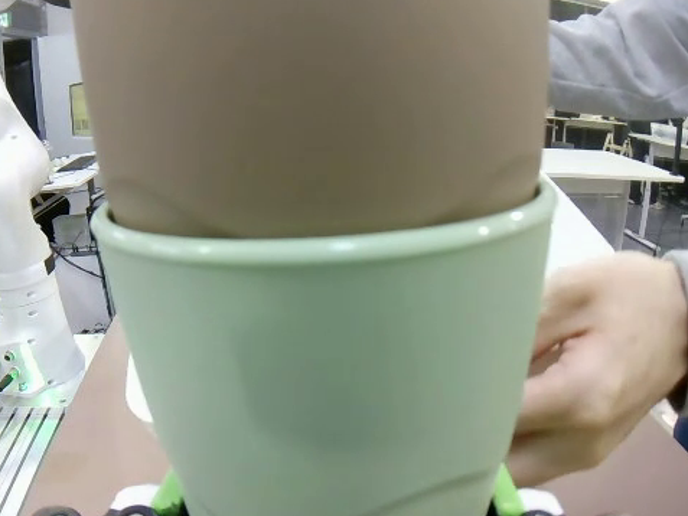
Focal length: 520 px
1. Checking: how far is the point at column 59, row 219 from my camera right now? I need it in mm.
2481 mm.
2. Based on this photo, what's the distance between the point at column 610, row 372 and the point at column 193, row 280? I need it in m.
0.161 m.
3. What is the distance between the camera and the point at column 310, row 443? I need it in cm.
6.7 cm.
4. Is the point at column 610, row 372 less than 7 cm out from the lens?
No.
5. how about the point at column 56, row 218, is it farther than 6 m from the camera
No.
